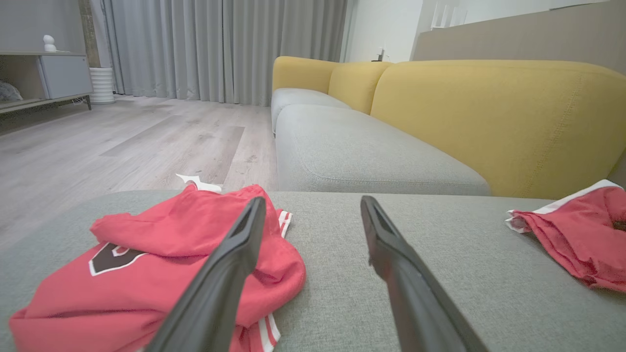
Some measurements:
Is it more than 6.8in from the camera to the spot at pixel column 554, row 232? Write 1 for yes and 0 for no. 1
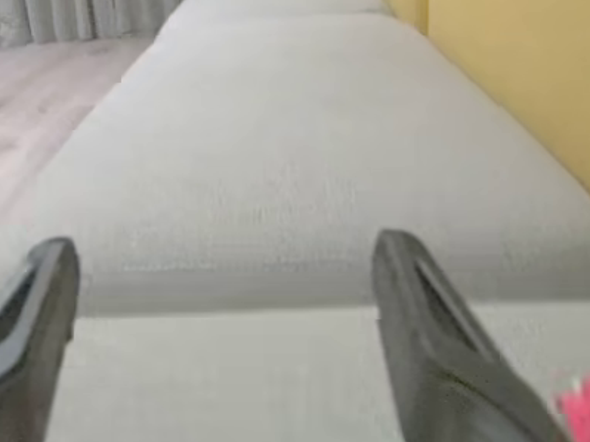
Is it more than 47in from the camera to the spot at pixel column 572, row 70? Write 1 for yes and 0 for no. 0
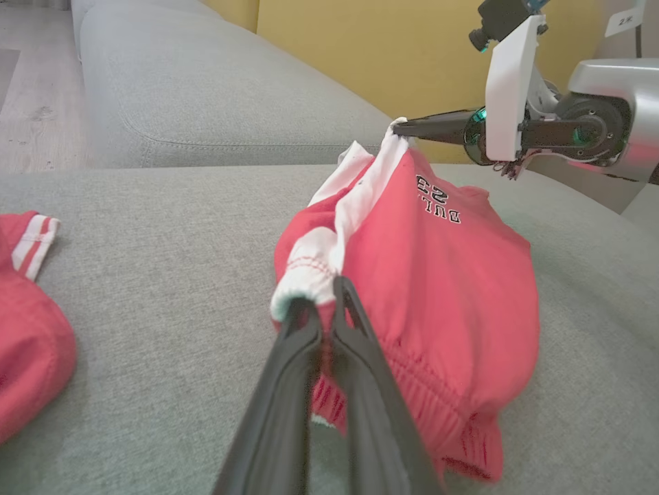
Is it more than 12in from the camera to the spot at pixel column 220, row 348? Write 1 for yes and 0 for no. 0
